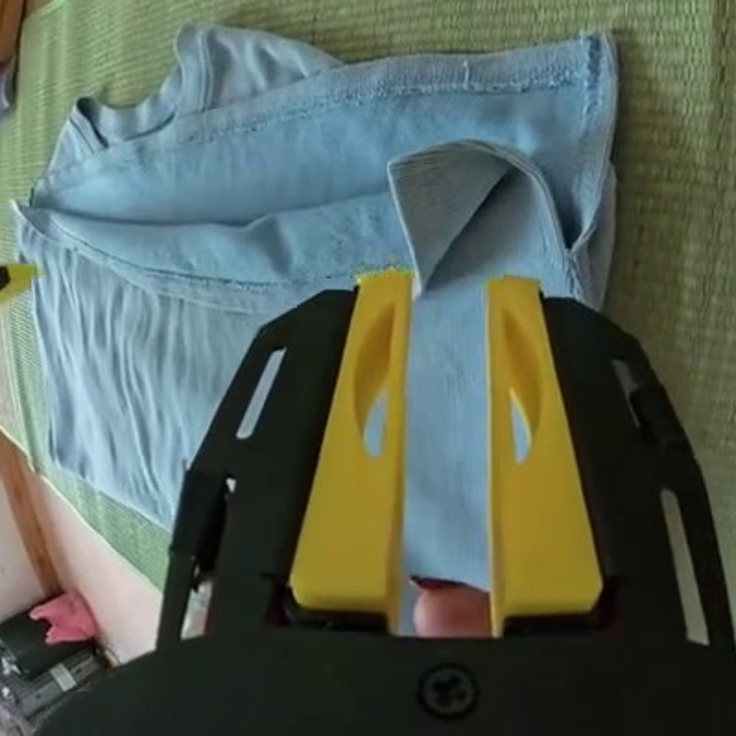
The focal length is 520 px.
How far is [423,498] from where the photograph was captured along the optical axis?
1.083 feet

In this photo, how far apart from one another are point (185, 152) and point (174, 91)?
0.189ft

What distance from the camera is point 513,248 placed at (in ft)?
0.83

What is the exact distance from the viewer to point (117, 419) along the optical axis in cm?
55.3

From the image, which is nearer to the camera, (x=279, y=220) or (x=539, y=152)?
(x=539, y=152)

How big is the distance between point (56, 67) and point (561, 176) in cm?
66.7

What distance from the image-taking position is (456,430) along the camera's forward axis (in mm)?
307

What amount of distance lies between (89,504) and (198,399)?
0.45m

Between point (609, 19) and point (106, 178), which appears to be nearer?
point (609, 19)

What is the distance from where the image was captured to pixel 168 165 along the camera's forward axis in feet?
1.37

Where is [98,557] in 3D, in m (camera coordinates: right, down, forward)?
(-1.506, 1.076, 2.639)

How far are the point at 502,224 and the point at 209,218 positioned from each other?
0.25m

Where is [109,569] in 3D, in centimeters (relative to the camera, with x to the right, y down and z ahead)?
(-140.3, 110.2, 256.6)

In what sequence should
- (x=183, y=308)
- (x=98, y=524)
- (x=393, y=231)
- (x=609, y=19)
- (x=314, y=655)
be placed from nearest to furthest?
(x=314, y=655)
(x=609, y=19)
(x=393, y=231)
(x=183, y=308)
(x=98, y=524)

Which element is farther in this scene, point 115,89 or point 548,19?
point 115,89

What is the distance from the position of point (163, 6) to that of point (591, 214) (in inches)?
16.98

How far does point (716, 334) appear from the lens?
0.21m

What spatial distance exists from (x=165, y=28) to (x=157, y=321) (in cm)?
27.0

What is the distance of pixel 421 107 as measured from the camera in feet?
0.87

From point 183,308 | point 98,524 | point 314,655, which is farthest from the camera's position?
point 98,524

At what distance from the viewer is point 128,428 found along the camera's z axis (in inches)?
21.30

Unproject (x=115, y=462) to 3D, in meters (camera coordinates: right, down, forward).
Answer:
(-0.300, 0.116, 0.583)

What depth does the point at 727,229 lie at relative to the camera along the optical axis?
0.644 feet
